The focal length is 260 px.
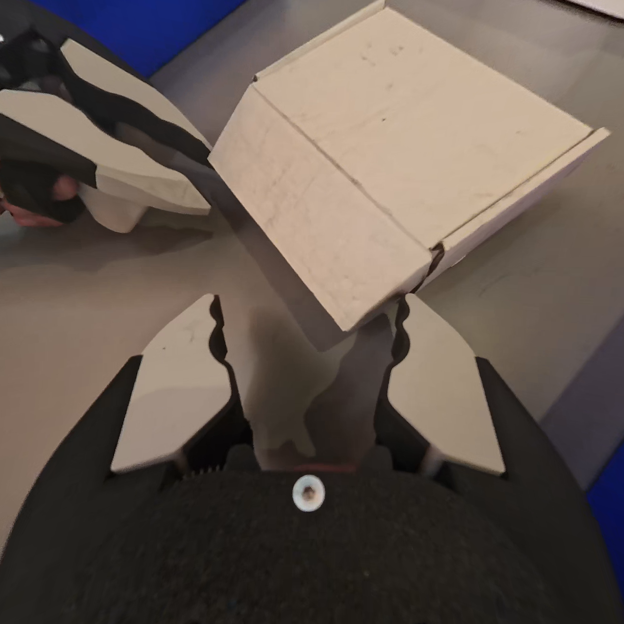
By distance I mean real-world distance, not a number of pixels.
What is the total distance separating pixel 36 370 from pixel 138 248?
100 mm

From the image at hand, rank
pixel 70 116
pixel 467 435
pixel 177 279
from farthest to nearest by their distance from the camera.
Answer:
pixel 177 279
pixel 70 116
pixel 467 435

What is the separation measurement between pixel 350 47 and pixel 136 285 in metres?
0.20

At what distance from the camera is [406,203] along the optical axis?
118mm

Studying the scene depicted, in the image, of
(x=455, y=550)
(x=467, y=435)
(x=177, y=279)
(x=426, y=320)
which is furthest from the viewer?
(x=177, y=279)

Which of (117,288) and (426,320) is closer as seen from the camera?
(426,320)

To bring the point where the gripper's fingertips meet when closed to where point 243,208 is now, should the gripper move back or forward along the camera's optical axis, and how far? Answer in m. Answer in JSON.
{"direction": "forward", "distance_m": 0.052}

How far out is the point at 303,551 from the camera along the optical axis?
0.04 m

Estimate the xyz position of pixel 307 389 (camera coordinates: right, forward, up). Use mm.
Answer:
(-2, 150, -45)

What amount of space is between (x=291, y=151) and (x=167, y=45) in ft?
0.77

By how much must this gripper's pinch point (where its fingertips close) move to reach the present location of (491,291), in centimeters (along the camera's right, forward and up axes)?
(11.0, 1.5, 0.3)

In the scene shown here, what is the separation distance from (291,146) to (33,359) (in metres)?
0.21

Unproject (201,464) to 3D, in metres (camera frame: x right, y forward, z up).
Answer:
(-0.028, 0.065, -0.038)

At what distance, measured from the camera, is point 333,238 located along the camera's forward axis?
0.13 metres

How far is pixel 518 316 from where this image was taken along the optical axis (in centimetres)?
15.2

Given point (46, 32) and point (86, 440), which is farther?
point (46, 32)

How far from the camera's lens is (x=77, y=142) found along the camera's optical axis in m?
0.12

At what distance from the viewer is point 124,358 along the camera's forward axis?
166 millimetres

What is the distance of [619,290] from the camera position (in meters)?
0.15

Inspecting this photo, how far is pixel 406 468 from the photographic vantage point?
0.231 feet

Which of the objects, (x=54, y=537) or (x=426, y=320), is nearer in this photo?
(x=54, y=537)

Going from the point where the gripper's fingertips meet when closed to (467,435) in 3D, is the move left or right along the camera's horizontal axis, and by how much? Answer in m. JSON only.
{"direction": "right", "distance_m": 0.038}

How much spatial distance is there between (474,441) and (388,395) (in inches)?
0.85

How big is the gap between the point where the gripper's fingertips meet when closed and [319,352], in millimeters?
37

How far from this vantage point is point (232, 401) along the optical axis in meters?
0.07

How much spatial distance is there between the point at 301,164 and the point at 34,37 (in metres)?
0.15

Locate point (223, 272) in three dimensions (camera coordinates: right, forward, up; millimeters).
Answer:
(-61, 179, 27)
